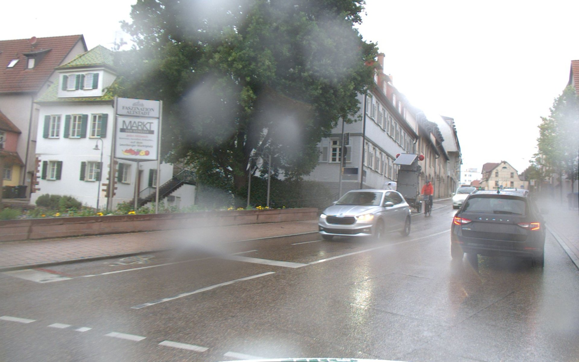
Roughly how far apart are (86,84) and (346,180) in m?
21.1

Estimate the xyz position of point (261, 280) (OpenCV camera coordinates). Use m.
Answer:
(-0.51, 1.55, 7.72)

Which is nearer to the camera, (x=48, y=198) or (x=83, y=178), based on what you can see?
(x=48, y=198)

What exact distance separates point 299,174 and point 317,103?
15.9ft

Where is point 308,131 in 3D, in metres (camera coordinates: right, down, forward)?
(0.66, -2.05, 22.41)

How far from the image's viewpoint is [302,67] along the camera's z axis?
19.6 m

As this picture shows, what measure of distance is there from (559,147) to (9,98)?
156 ft

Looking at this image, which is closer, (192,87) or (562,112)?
(192,87)

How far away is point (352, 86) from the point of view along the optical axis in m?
20.3

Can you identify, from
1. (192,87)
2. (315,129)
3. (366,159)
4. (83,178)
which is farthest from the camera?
(83,178)

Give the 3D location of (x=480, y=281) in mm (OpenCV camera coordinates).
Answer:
(3305, 1756, 8649)

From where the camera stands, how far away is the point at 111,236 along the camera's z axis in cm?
1261

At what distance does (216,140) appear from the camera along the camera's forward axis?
21.4m

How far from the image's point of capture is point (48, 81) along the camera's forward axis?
44793 mm

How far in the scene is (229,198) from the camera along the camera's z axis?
2259 cm

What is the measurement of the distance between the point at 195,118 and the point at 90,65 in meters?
19.9

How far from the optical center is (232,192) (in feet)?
74.4

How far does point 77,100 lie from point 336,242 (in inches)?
1160

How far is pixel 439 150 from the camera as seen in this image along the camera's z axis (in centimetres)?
7272

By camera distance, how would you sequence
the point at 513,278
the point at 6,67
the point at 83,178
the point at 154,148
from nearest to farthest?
the point at 513,278, the point at 154,148, the point at 83,178, the point at 6,67

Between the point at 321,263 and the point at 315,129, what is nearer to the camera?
the point at 321,263

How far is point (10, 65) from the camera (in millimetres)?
48097

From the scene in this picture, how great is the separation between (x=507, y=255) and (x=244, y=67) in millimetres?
12460
